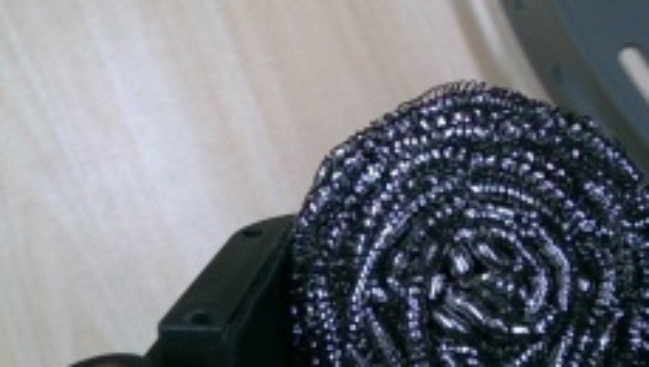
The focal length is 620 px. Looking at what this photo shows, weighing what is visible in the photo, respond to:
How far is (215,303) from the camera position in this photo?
0.074 metres

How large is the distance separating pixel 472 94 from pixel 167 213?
14.4 cm

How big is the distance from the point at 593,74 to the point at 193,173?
0.439ft

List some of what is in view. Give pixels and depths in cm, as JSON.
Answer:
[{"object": "steel-wool scourer", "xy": [486, 297], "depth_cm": 7.7}]

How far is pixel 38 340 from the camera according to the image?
0.673 ft

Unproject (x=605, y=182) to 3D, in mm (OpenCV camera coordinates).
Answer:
(37, 0, 77)

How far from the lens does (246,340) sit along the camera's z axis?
72mm

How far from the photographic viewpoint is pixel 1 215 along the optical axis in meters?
0.212

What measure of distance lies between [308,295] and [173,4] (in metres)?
0.157

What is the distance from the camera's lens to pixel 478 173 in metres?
0.079

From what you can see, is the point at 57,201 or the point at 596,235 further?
the point at 57,201

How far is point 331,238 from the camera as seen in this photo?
0.274 feet

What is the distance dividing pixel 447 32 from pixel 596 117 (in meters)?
0.056

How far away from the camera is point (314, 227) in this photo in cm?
8.5

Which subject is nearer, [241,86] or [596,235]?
[596,235]

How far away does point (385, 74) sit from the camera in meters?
0.202

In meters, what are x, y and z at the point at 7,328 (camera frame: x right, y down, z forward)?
(-0.098, 0.046, 0.207)
